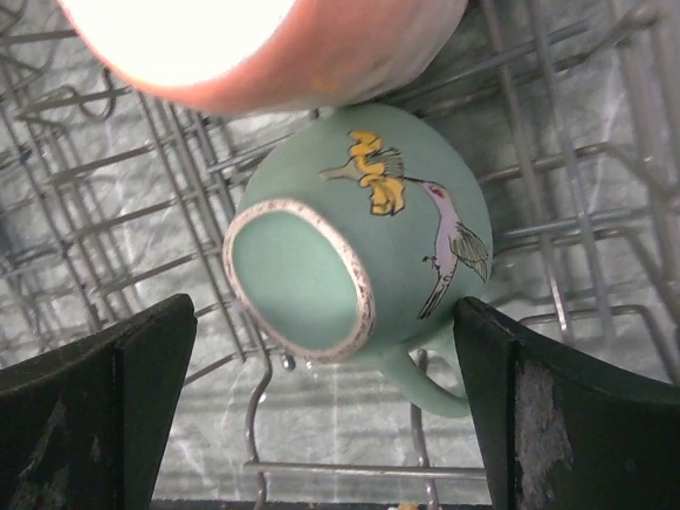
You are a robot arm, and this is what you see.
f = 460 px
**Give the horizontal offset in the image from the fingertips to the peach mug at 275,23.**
Left by 0.9 centimeters

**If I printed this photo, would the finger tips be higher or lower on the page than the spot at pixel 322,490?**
Higher

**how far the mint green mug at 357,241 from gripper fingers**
4.3 centimeters

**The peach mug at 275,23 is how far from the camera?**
8.2 centimeters

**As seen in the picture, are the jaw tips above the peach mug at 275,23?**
No

